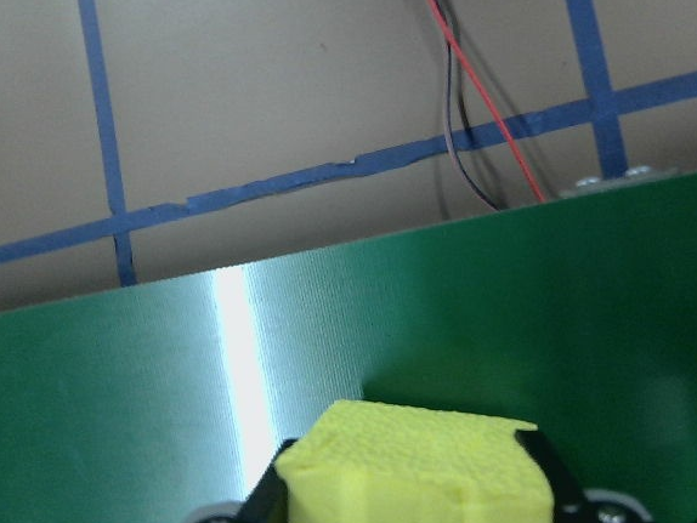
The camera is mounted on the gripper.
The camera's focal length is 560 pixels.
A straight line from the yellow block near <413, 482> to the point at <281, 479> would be 3.0 centimeters long.
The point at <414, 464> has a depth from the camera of 13.5 centimeters.
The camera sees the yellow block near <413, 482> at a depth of 12.6 centimeters.
